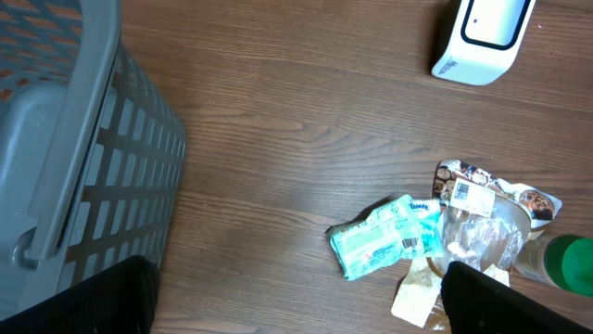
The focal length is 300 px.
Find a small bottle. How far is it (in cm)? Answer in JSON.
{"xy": [554, 258], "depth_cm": 35.1}
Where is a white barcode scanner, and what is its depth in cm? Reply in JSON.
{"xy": [485, 23], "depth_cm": 37.5}
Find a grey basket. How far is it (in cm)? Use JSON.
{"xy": [94, 131], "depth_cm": 15.4}
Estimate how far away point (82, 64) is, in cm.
14.7
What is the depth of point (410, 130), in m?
0.43
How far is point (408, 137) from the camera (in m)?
0.43
